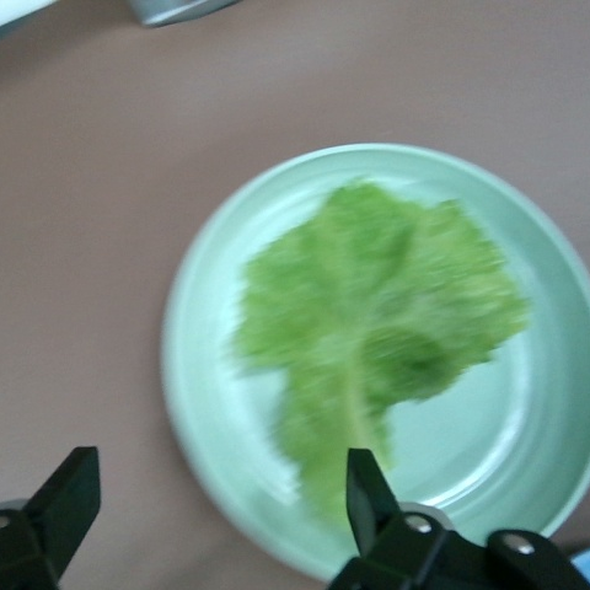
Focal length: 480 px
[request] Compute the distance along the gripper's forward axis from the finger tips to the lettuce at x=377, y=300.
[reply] 0.061 m or so.
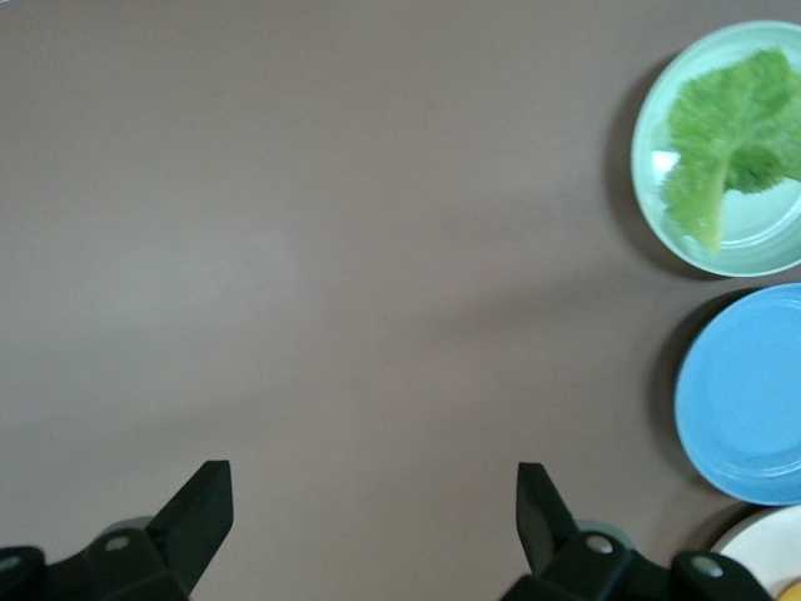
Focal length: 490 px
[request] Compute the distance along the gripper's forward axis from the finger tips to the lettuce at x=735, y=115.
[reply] 0.247 m or so.
